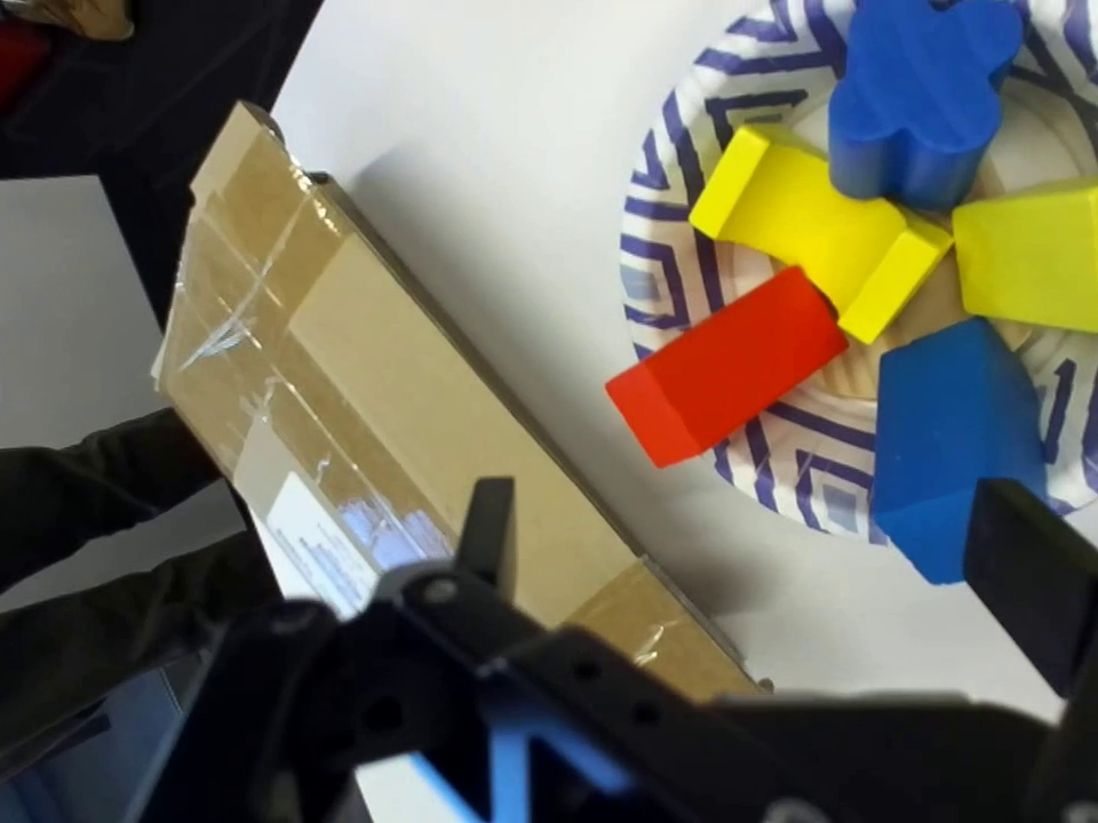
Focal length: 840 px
(1) Pushing the blue block near [957, 438] rightward: does that bring it nearer the image centre?
Solution: no
(2) If a tracker's offset is estimated x minus true x (rightward positive), and it put the estimate on the blue block near [957, 438] when the truth was the red block near [749, 352], is the offset positive or negative?
Solution: positive
